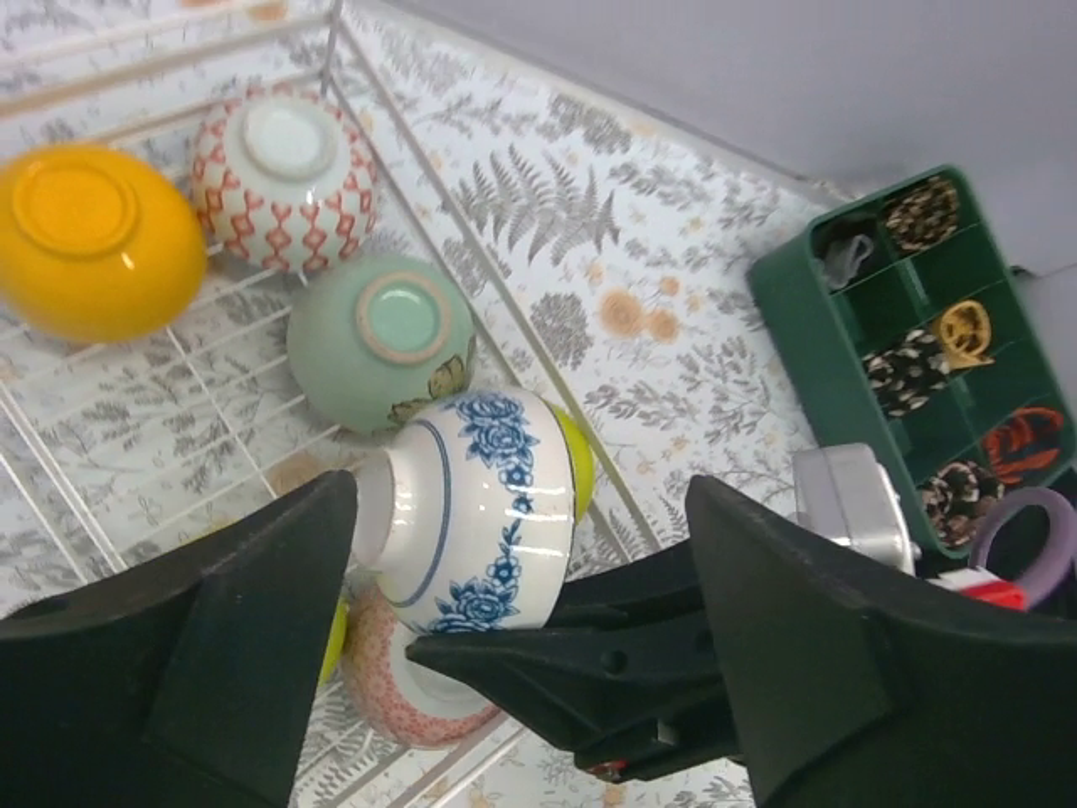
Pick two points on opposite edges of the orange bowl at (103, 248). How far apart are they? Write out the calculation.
Physical size: about 10.1 cm
Edges: (103, 147), (103, 340)
Size in the image = 340 - 147 = 193 px
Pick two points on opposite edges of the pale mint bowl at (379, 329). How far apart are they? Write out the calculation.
Physical size: about 10.9 cm
Edges: (300, 384), (460, 295)
Size in the image = sqrt((460 - 300)^2 + (384 - 295)^2) = 183 px
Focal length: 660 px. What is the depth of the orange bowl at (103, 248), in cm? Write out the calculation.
Depth = focal length * physical size / size in the image = 660 * 10.1 / 193 = 34.5 cm
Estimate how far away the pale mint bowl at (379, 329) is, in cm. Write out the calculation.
Depth = focal length * physical size / size in the image = 660 * 10.9 / 183 = 39.3 cm
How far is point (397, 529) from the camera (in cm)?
24.5
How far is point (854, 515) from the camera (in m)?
0.19
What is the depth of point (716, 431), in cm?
56.8
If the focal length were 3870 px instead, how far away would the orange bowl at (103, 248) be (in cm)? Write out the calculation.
Depth = focal length * physical size / size in the image = 3870 * 10.1 / 193 = 202.5 cm
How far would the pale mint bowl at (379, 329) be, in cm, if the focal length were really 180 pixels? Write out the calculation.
Depth = focal length * physical size / size in the image = 180 * 10.9 / 183 = 10.7 cm
